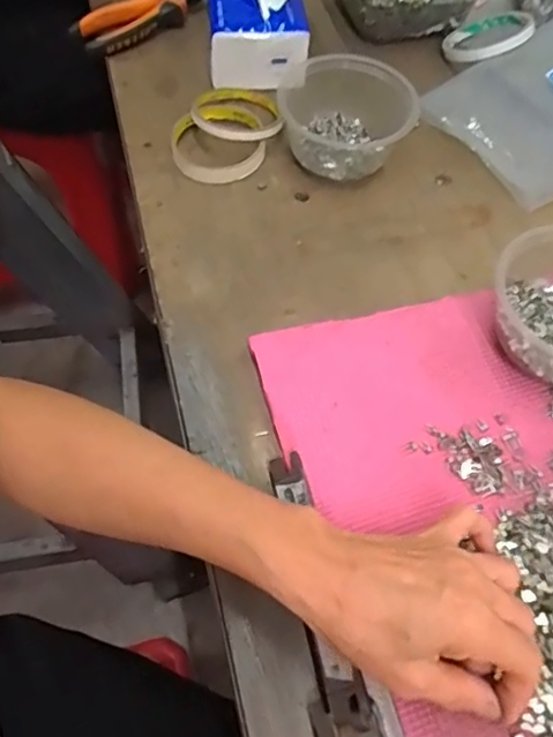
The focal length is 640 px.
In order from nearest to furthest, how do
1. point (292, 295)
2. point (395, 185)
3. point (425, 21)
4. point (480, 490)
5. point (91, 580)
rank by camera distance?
point (480, 490)
point (292, 295)
point (395, 185)
point (425, 21)
point (91, 580)

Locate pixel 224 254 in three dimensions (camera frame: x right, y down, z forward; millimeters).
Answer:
(-42, -92, 508)

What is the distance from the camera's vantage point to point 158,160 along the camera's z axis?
549 millimetres

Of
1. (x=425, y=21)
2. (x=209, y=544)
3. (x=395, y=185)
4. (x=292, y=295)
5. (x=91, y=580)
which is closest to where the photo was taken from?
(x=209, y=544)

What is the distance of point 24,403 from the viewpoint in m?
0.359

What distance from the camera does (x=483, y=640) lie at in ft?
1.032

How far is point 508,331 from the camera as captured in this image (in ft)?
1.473

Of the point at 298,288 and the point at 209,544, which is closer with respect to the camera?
the point at 209,544

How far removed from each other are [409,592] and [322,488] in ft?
0.339

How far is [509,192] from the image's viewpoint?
1.814 feet

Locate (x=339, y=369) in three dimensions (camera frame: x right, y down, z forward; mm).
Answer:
(44, 0, 456)

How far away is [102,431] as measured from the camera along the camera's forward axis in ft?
1.170

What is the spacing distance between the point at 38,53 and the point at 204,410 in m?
0.657

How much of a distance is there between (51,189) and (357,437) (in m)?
0.867

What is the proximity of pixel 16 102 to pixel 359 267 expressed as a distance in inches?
25.51

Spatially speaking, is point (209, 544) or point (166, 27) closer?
point (209, 544)

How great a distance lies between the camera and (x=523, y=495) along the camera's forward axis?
1.370 feet

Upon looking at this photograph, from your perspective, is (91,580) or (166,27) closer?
(166,27)

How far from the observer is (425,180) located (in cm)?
56.1

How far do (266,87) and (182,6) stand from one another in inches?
5.77

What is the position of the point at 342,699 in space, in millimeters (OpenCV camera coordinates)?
(34, 171, 351)

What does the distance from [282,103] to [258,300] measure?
0.175 m

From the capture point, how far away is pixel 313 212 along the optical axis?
53.7cm
